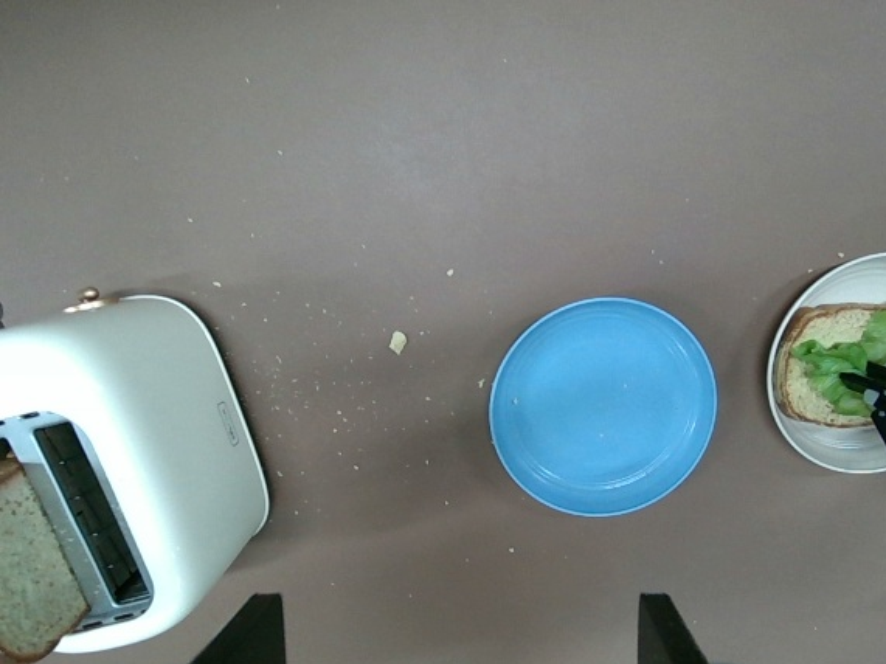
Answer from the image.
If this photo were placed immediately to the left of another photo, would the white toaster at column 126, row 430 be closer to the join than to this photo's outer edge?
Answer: no
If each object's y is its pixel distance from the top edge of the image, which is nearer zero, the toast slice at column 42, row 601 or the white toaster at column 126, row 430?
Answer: the white toaster
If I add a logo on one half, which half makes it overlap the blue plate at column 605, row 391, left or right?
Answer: right
